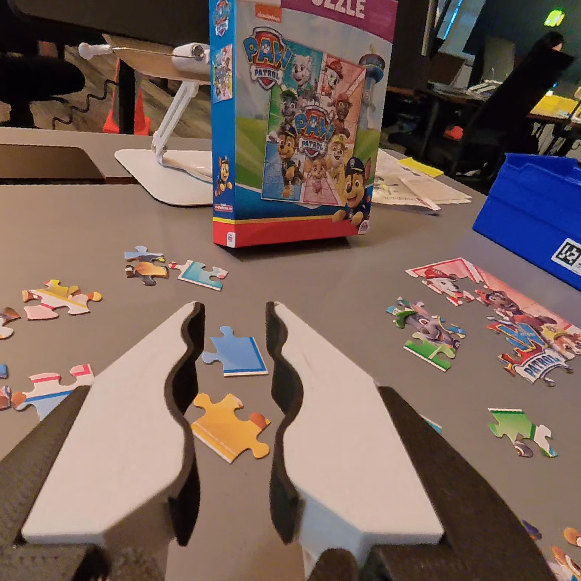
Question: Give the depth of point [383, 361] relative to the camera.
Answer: 12.3 in

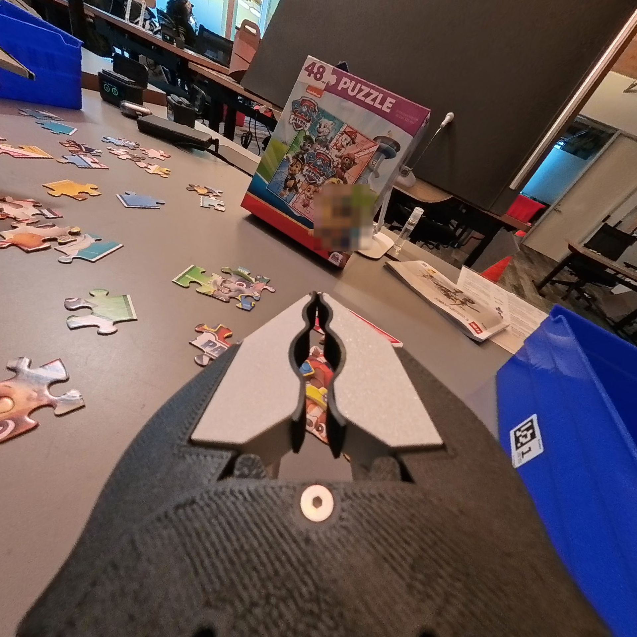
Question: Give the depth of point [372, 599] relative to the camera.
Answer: 1.6 in

